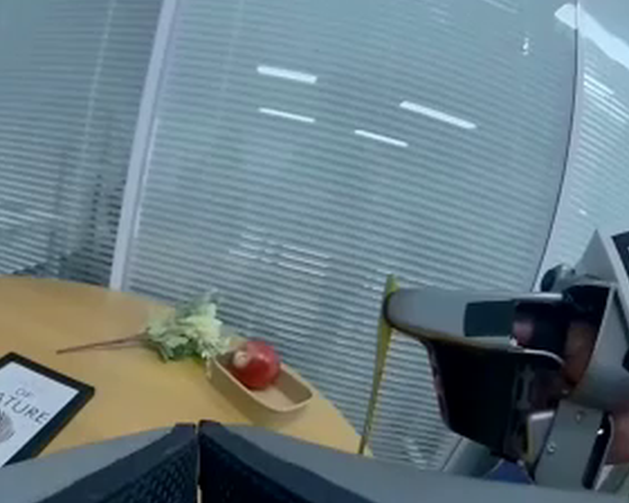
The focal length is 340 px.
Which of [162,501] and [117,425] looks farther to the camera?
[117,425]

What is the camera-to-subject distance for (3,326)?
0.397 m

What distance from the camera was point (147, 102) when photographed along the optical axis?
2.247 feet

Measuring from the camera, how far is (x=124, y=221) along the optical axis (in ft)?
2.356

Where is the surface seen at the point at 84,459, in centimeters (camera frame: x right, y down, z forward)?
(-5.2, 5.3, 6.2)

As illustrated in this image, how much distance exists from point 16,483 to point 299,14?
3.055 feet

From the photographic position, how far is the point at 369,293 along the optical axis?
0.870 metres

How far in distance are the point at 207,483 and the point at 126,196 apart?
0.772 m

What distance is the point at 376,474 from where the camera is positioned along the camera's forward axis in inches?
3.02

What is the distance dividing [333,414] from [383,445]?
49.4cm

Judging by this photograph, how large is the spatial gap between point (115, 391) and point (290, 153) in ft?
2.039

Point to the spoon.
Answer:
(374,378)

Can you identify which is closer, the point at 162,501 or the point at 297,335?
the point at 162,501

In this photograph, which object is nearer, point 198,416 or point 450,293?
point 450,293

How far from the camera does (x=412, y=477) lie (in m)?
0.075

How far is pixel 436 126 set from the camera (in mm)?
835

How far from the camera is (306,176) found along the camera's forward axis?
0.802 m

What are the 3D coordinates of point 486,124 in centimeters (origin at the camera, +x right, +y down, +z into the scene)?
(44.2, -30.6, 85.4)
